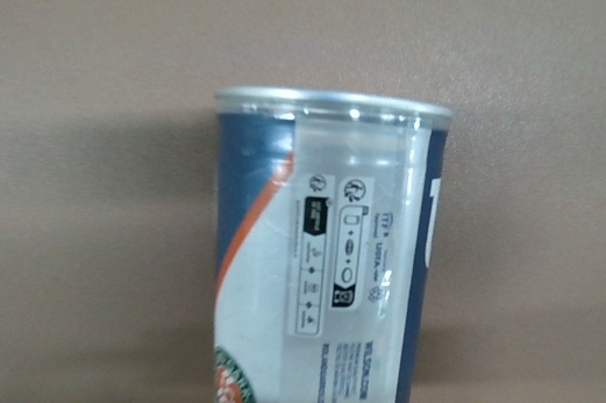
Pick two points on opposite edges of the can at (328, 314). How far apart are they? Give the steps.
True size ≈ 6.6 cm
Edge pixels: (214, 313), (420, 316)
Apparent size = sqrt((420 - 214)^2 + (316 - 313)^2) = 206 px
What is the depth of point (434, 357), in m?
0.203
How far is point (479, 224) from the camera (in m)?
0.185
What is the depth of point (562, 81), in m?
0.169
